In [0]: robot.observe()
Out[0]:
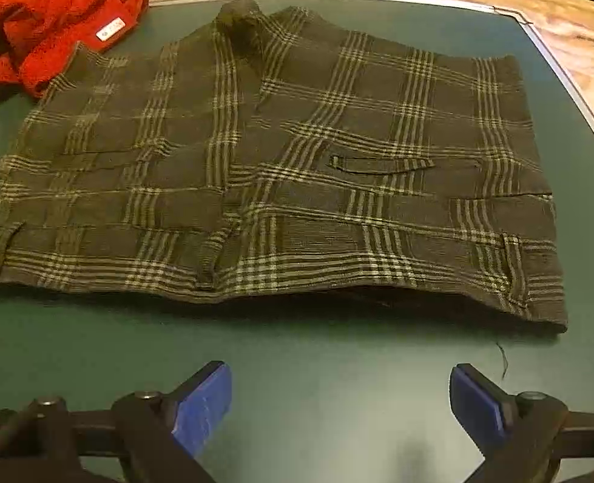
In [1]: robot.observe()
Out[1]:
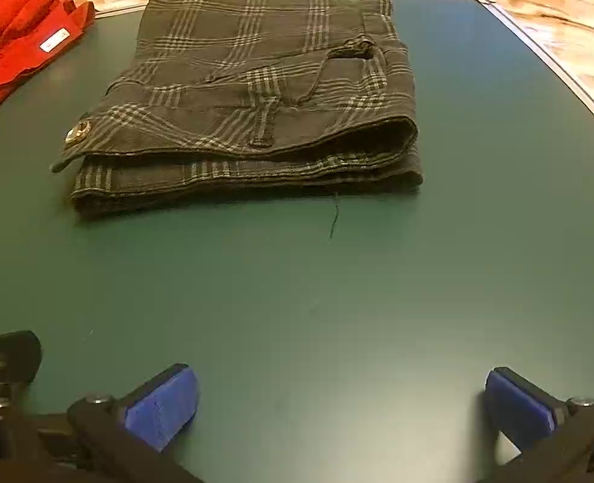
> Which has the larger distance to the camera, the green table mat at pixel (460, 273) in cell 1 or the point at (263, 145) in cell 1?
the point at (263, 145) in cell 1
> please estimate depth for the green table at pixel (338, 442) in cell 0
about 179 millimetres
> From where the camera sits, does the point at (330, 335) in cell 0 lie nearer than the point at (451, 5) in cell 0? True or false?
true
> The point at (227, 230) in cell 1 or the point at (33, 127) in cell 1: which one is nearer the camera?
the point at (227, 230) in cell 1
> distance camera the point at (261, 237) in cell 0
about 219 millimetres
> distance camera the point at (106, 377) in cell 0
about 204 millimetres
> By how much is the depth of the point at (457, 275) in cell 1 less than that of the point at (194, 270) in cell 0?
42 millimetres
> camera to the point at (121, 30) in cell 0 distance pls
about 460 millimetres
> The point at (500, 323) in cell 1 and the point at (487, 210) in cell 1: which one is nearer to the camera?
the point at (500, 323) in cell 1
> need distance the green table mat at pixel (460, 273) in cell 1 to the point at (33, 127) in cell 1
about 324 millimetres
